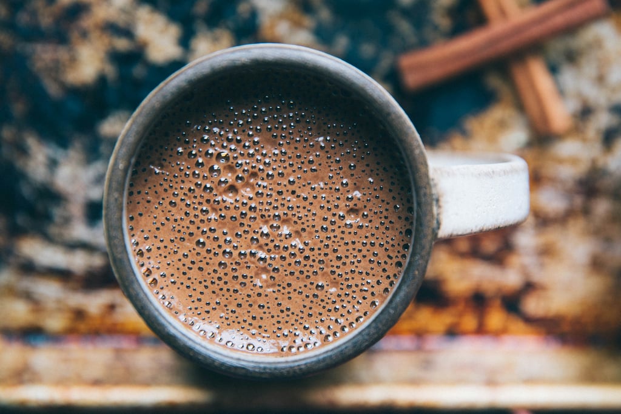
Query: the depth at the hot chocolate?
A: 14.3 centimetres B: 7.2 centimetres C: 1.8 centimetres D: 3.6 centimetres
Result: A
Query: So how far away from us is the mug located at [315, 345] in this picture?
A: 4.0 centimetres B: 27.6 centimetres C: 14.5 centimetres D: 7.6 centimetres
Result: C
Query: The ceramic mug located at [427, 175] — depth?
A: 25.2 centimetres B: 6.8 centimetres C: 13.1 centimetres
Result: C
Query: How far into the scene is the mug handle, counting from the camera?
A: 25.9 centimetres B: 49.7 centimetres C: 95.4 centimetres D: 13.5 centimetres
Result: D
Query: Tell me the distance from the viewpoint to pixel [218, 149].
A: 150.5 centimetres B: 14.3 centimetres C: 68.7 centimetres D: 31.4 centimetres
Result: B
